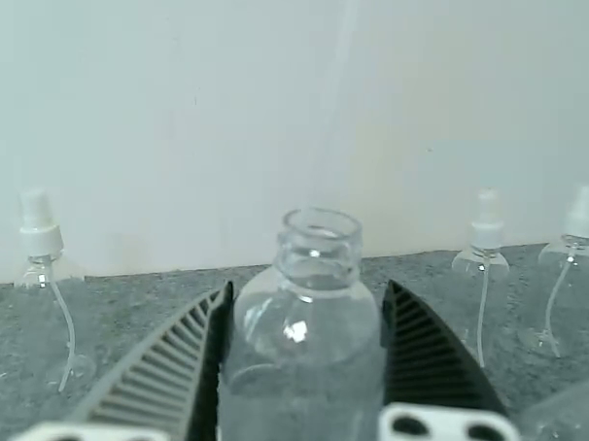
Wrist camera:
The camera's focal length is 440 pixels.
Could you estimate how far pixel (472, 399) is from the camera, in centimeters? 8.0 centimeters
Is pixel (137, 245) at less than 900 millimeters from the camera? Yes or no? yes
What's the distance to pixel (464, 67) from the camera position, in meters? 0.412 meters
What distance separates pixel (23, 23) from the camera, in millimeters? 324 millimeters
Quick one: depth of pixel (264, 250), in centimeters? 46.6 centimeters
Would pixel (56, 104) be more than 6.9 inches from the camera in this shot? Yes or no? yes
